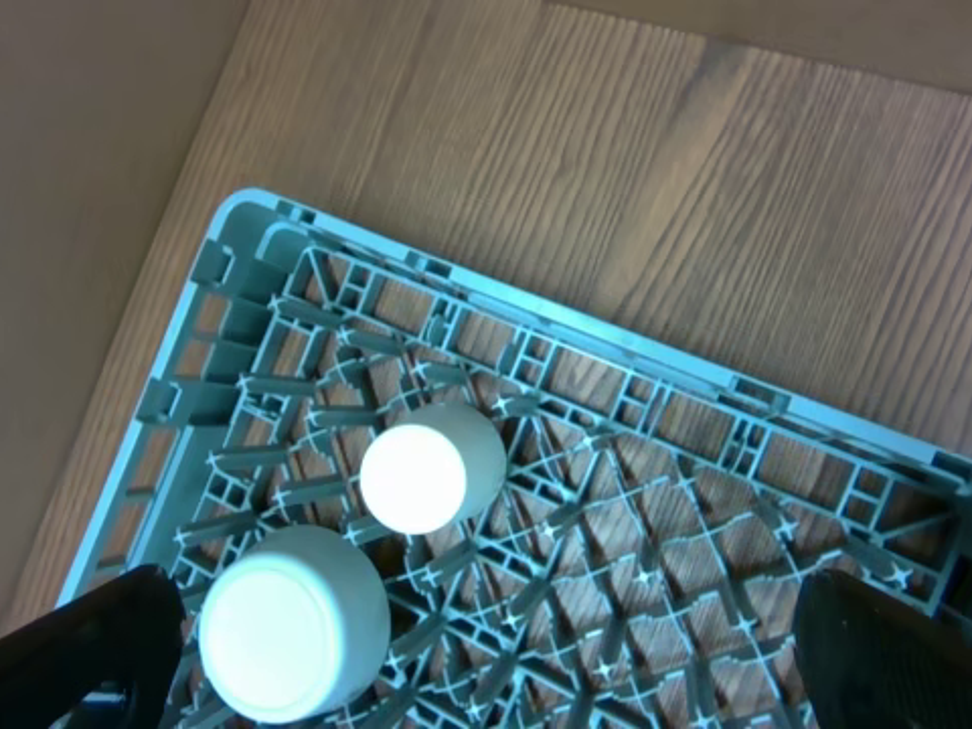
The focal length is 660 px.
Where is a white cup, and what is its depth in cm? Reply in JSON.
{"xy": [296, 604], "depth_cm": 38.2}
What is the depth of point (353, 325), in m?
0.491
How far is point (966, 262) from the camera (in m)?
0.395
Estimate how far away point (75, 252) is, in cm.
49.5
